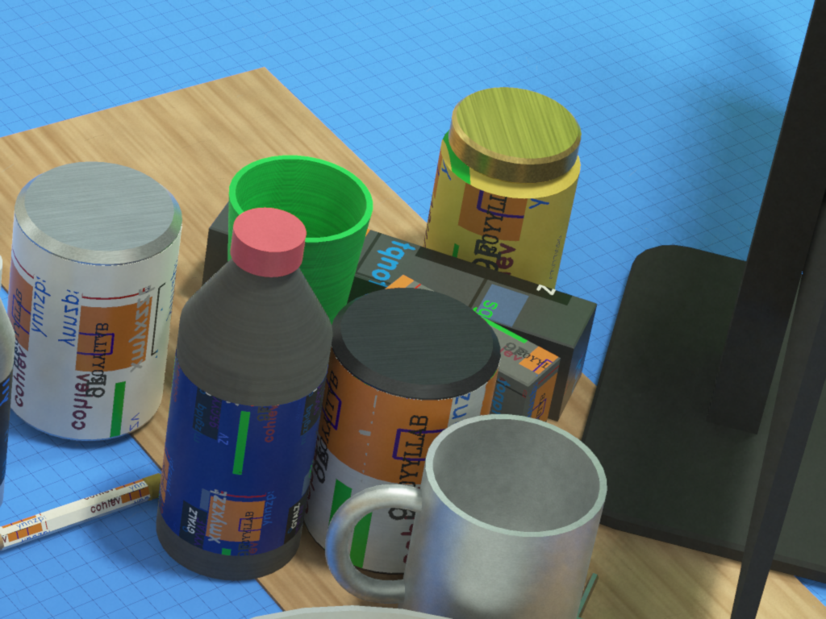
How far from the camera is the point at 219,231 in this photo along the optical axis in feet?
4.685

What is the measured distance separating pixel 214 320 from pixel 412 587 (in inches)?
5.63

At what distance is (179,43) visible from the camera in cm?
163.6

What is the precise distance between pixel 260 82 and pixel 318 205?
0.796 feet

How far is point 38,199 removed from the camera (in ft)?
4.334

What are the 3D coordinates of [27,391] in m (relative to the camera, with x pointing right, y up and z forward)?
(-0.174, -0.037, 1.353)

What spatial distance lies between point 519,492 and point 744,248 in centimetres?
31.0

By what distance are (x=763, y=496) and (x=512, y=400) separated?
0.603ft

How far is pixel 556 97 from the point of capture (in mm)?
1646

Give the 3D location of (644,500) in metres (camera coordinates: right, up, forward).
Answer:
(0.106, -0.087, 1.373)

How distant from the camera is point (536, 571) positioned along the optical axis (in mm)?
1231

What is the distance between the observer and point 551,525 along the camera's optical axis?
129.9 centimetres

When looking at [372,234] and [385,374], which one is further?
[372,234]

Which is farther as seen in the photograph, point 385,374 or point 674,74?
point 674,74

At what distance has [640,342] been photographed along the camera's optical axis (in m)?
1.465

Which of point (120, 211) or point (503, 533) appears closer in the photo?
point (503, 533)

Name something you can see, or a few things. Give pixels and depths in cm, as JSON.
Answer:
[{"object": "jar", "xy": [506, 183], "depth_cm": 142.0}, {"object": "can", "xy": [92, 299], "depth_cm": 130.9}]

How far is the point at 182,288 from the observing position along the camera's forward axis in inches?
57.65
